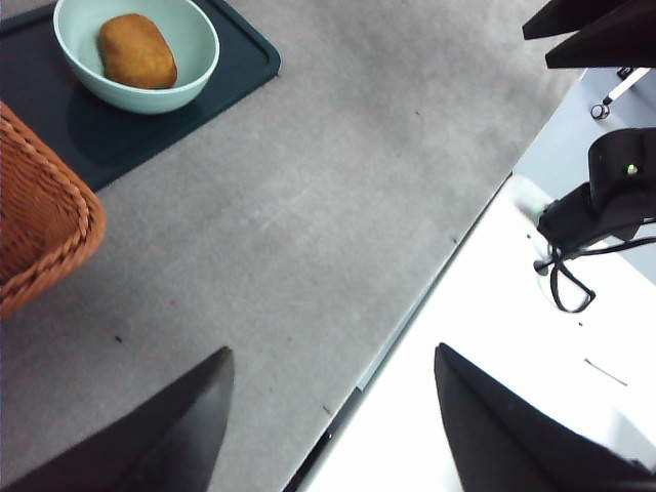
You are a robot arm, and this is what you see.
Operator: dist the teal-green bowl near (196, 77) to the brown wicker basket near (36, 215) (cm)? Answer in a sentence.
Robot: The distance separating the teal-green bowl near (196, 77) and the brown wicker basket near (36, 215) is roughly 17.5 cm.
Operator: The dark grey desk near (288, 227) or the brown wicker basket near (36, 215), which one's closer? Answer in a sentence.
Robot: Of the brown wicker basket near (36, 215) and the dark grey desk near (288, 227), nearest the camera position is the brown wicker basket.
Operator: Which is closest to the camera between the glossy black tray near (237, 62) and the orange-brown fruit near (138, 49)? Answer in a sentence.
Robot: Of the glossy black tray near (237, 62) and the orange-brown fruit near (138, 49), the camera is closer to the orange-brown fruit.
Operator: The teal-green bowl near (196, 77) and the point at (362, 139): which of them is farther from the lens? Answer in a sentence.
Robot: In this photo, of the teal-green bowl near (196, 77) and the point at (362, 139), the more distant one is the point at (362, 139).
Operator: What is the distance between the orange-brown fruit near (138, 49) and the dark grey desk near (288, 227), measured point to point (cm)? Answer in a sentence.
Robot: The dark grey desk near (288, 227) lies at a distance from the orange-brown fruit near (138, 49) of about 18.5 cm.
